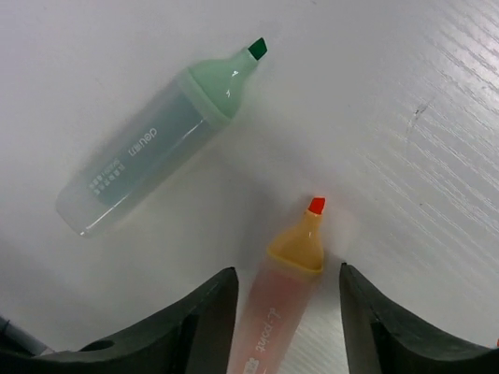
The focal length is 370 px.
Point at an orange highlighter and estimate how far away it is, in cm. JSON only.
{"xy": [287, 278], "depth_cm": 14.1}
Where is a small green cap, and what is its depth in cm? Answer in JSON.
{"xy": [258, 49], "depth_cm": 12.6}
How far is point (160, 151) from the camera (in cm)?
13.9
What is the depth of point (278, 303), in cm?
14.3
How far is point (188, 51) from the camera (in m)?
0.132
